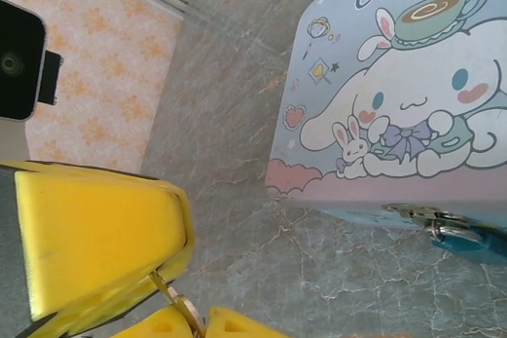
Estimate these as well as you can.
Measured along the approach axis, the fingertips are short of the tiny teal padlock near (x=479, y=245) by 6.5 centimeters.
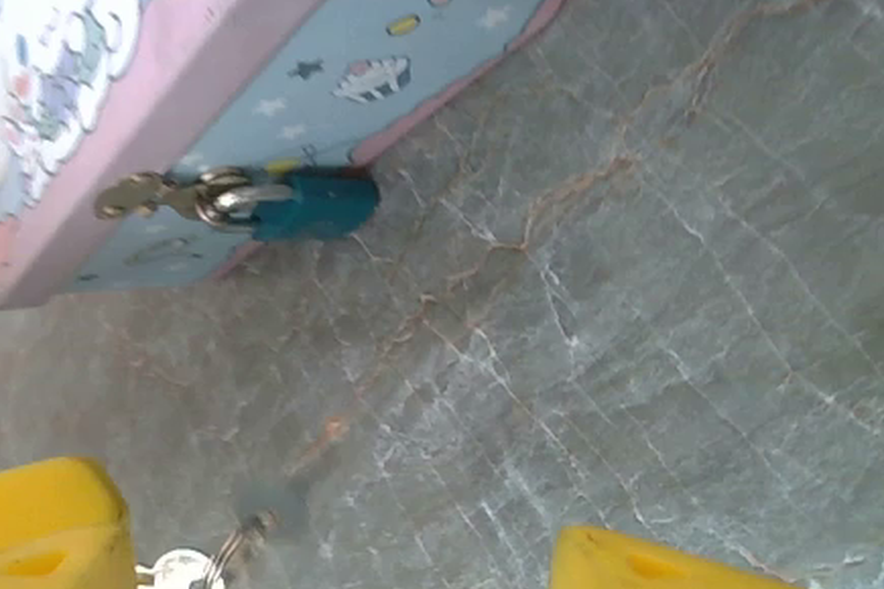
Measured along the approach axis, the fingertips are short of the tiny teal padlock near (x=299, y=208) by 11.1 centimeters.
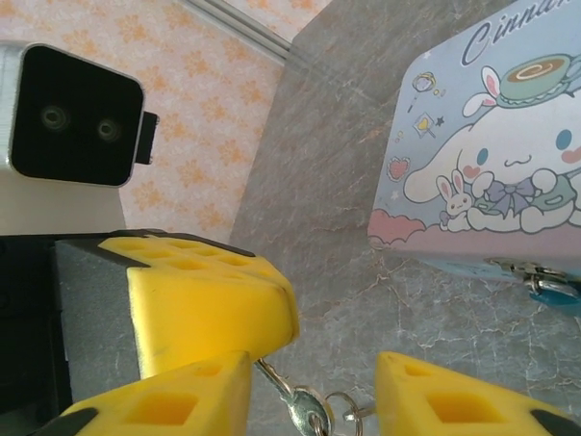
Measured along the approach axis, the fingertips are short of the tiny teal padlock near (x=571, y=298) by 6.7 centimeters.
